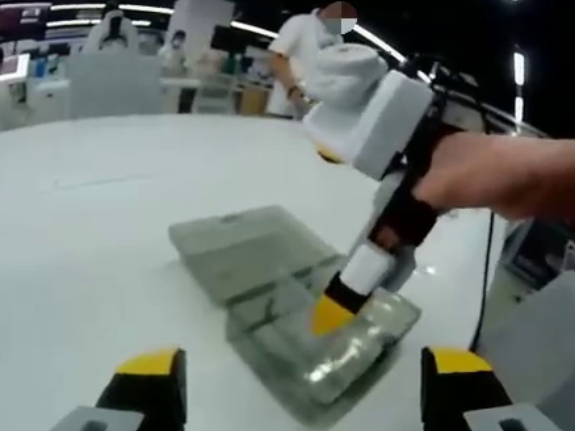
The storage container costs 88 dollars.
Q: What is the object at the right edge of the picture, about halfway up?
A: A person's bare forearm
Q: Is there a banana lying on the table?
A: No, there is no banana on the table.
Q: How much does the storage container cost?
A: 88 dollars
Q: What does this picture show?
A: A wrist-camera view of a white table with a clear greyish plastic container on it, a yellow-tipped robot gripper reaching toward it, and people in the background.
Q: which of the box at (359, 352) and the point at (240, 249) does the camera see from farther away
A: point at (240, 249)
